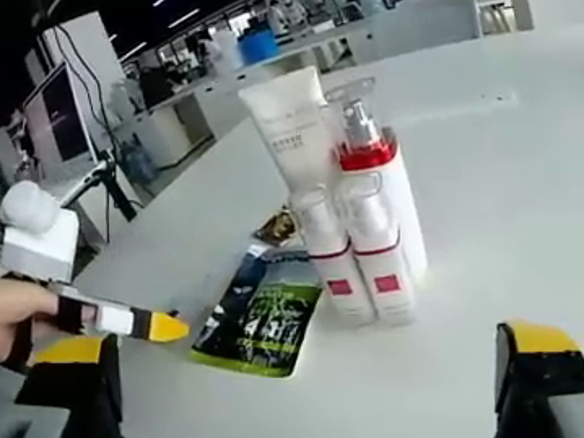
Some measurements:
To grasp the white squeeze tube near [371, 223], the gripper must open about three centimetres.
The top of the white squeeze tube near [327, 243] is twelve centimetres above the table.
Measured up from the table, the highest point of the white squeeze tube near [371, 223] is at twelve centimetres.
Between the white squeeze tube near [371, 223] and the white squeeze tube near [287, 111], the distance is ten centimetres.
